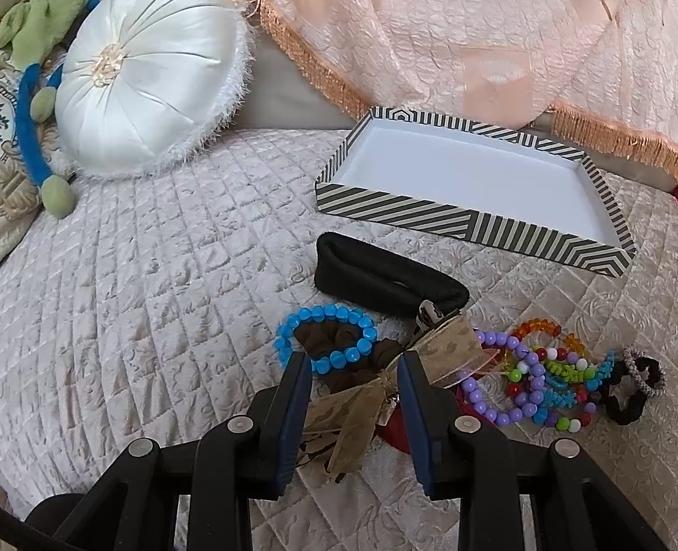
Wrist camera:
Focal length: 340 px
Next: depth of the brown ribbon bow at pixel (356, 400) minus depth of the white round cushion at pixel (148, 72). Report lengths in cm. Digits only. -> -18.0
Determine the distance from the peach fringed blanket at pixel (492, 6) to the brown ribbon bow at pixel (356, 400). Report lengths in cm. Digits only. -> 52.0
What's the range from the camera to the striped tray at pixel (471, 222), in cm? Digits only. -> 28.0
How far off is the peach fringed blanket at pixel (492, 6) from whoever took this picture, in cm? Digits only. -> 32.6
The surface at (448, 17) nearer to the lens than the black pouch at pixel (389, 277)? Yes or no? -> no
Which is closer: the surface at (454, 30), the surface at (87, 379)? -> surface at (87, 379)
